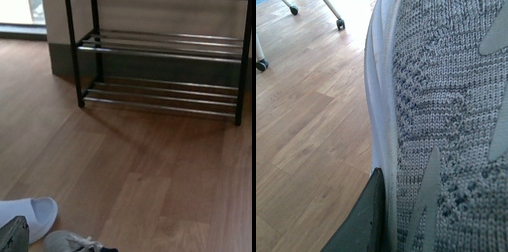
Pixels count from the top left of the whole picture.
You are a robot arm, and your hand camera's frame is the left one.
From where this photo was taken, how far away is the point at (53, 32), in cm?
around 145.9 centimeters
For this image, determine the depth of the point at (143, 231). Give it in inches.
around 31.0 inches
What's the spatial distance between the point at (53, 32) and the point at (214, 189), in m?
around 0.887 meters
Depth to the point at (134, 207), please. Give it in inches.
around 33.5 inches
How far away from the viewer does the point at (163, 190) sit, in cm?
around 89.2 centimeters
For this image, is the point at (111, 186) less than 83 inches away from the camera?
yep
